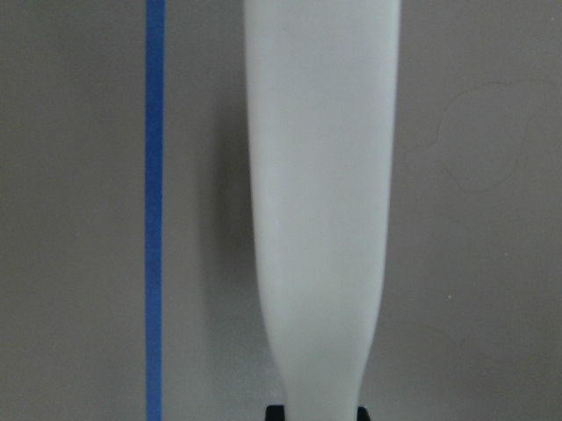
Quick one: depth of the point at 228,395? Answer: Roughly 27.5 cm.
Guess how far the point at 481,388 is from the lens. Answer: 30.0 cm or so.
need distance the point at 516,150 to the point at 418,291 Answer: Around 11.3 cm, point to point.
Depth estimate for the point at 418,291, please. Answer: It's 27.7 cm away.
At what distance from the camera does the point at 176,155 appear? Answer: 23.9 cm, roughly.
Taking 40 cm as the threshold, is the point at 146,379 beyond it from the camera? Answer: no
